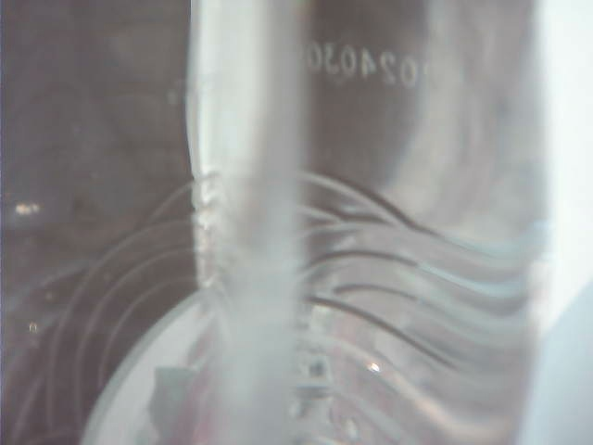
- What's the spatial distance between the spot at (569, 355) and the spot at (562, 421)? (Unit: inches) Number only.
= 1.1
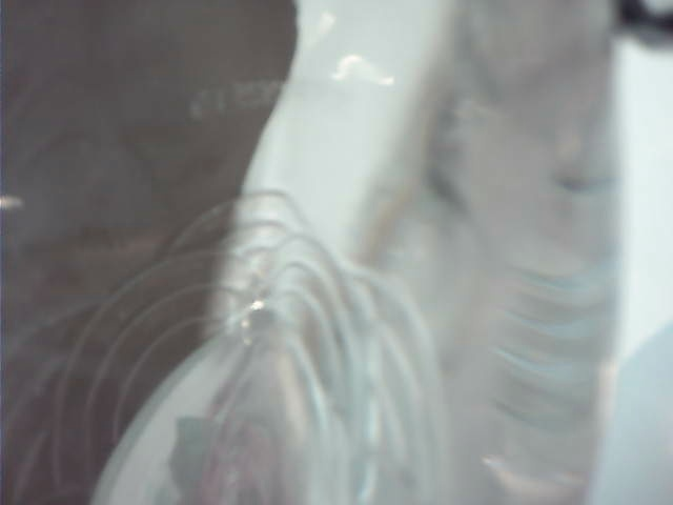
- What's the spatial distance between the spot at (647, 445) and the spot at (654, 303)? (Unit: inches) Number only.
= 1.7
